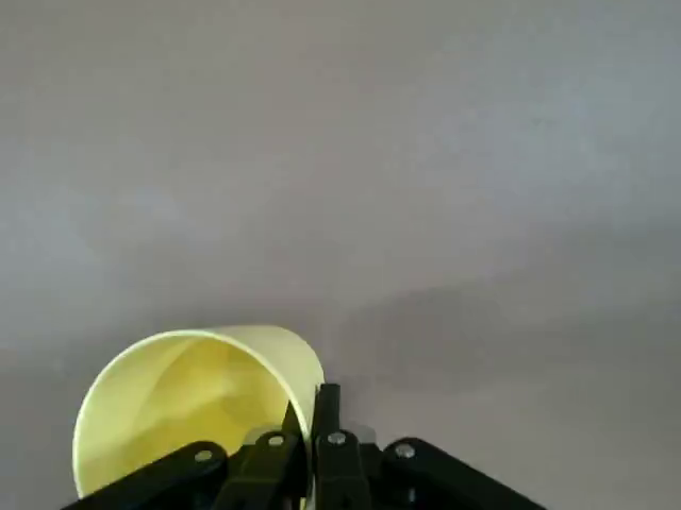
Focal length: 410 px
- Looking at this photo, what's the depth of the yellow cup at <197, 393>? Use a full sentence.
- The camera is separated from the yellow cup at <197, 393> by 183 mm.
- Estimate the distance that separates the yellow cup at <197, 393> and the point at <282, 356>. Use a full sentence.
- The 3D distance between the yellow cup at <197, 393> and the point at <282, 356> comes to 65 mm.
- Does the point at <282, 356> fall at a range of less than 300 mm from the camera? Yes or no?
- yes
- How much distance separates the camera from the point at <532, 238>? Use a full sentence.
- The point at <532, 238> lies at roughly 291 mm from the camera.
- Can you tell how far the point at <407, 430> is from the camera? Use a full sentence.
- The point at <407, 430> has a depth from the camera of 306 mm.
- Calculate the distance from the point at <360, 18> to the point at <375, 148>. Use a full sentence.
- The distance of the point at <360, 18> from the point at <375, 148> is about 92 mm.
- Compute the depth of the point at <360, 18> in camera coordinates. Use a full sentence.
- The point at <360, 18> appears at a camera distance of 289 mm.
